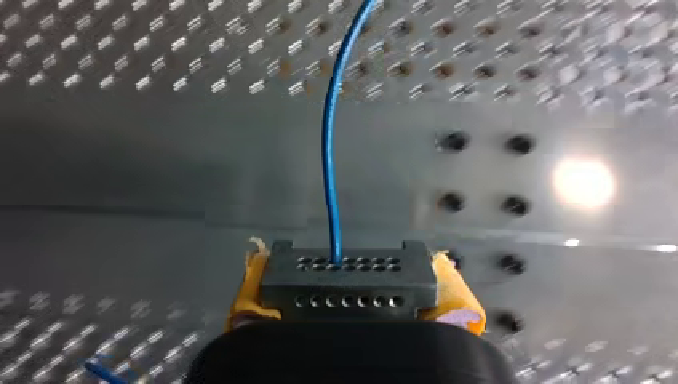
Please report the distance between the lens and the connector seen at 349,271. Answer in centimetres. 11.2 centimetres
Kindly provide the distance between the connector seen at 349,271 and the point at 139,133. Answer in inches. 7.2 inches
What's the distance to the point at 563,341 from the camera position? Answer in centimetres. 24.1 centimetres
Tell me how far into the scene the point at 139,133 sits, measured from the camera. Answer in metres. 0.250 metres
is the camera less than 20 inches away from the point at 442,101 yes
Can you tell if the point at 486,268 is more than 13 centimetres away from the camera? yes
